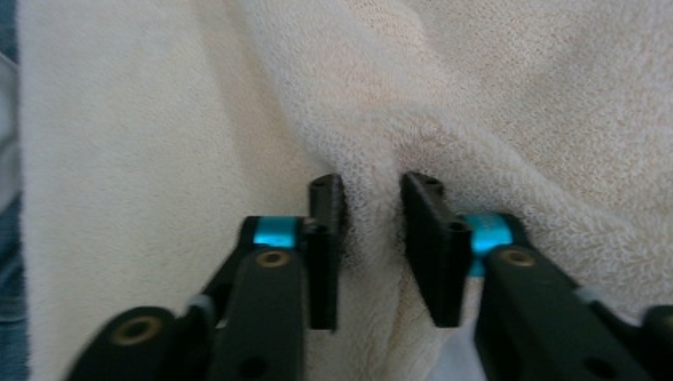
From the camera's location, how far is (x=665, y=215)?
0.11 meters

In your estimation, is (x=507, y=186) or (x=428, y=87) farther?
(x=428, y=87)

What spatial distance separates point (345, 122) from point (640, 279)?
0.11 m

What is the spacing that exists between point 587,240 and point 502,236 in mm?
42

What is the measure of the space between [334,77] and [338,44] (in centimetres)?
1.6

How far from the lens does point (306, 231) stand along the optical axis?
0.08 meters

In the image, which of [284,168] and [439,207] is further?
[284,168]

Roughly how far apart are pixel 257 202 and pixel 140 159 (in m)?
0.06

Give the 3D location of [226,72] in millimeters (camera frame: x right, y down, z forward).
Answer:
(-56, -60, 178)

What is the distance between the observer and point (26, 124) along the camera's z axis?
170 millimetres

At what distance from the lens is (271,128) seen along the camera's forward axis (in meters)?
0.17

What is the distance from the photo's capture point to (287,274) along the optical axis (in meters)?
0.07

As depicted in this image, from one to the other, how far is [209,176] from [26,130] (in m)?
0.09

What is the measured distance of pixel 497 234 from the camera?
86mm

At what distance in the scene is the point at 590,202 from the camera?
124 mm

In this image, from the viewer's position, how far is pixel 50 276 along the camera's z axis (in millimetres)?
152

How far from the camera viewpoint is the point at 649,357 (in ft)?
0.19

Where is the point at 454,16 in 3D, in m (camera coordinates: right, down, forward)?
(0.056, -0.082, 0.164)

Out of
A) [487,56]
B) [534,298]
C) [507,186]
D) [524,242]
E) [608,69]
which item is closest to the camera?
[534,298]

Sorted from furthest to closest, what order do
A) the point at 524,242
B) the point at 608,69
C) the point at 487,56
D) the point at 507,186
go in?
the point at 487,56 → the point at 608,69 → the point at 507,186 → the point at 524,242

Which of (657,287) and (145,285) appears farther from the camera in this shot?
(145,285)

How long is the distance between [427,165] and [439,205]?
0.157 ft

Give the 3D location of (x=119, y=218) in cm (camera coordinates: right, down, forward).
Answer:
(-10.2, 1.3, 16.2)
